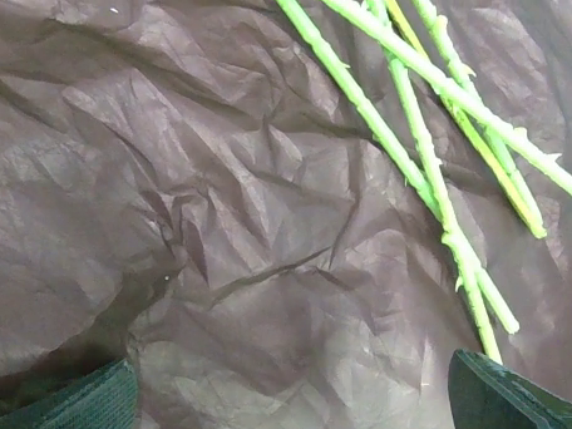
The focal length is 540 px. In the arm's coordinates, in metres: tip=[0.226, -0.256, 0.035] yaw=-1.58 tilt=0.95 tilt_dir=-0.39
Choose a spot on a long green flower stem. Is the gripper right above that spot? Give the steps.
Long green flower stem: pixel (423, 70)
Where the gripper would land: (264, 358)
Offset right in the picture: about 0.043 m
Offset up in the picture: about 0.089 m
Picture right, in the arm's axes = (cos(yaw), sin(yaw)) = (cos(-1.58), sin(-1.58)) = (-0.009, -1.000)
Picture up, in the arm's axes = (-sin(yaw), cos(yaw)) = (1.000, -0.009)
Move = offset right * picture right + offset up * picture up = 0.043 * (-0.009, -1.000) + 0.089 * (1.000, -0.009) = (0.089, -0.044) m
Target = tip + move = (0.226, -0.256) + (0.089, -0.044) = (0.315, -0.300) m
Length of the move = sqrt(0.089^2 + (-0.044)^2) = 0.099 m
Lined up (within 0.02 m)? 0.099 >= 0.02, so no
